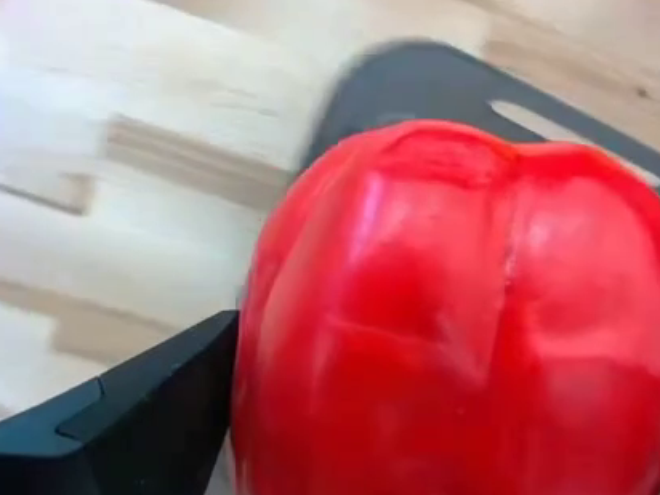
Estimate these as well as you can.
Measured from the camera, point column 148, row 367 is 8.2 cm away.
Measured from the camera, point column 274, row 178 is 21.5 cm away.
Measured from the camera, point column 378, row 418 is 7.0 cm away.
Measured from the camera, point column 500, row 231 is 6.9 cm away.
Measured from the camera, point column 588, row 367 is 6.6 cm away.
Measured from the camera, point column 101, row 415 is 6.8 cm away.
